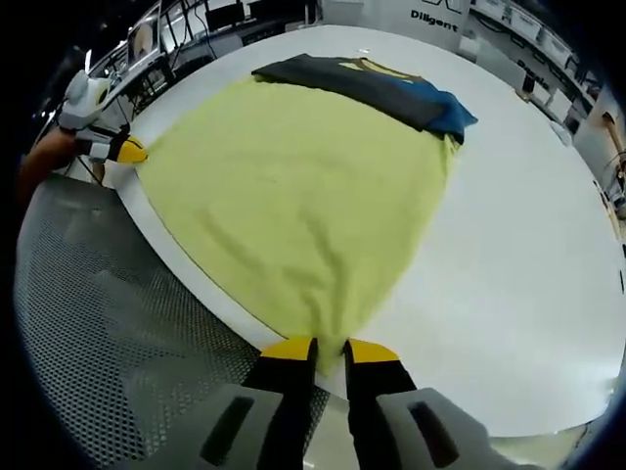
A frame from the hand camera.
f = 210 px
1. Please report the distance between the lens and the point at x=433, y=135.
18.9 cm.
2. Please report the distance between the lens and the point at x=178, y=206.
16.3 cm.
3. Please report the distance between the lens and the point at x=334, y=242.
14.3 cm.
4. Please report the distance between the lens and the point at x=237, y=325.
12.4 cm.
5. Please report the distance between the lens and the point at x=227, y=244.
14.6 cm.
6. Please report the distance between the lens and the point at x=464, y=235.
14.4 cm.
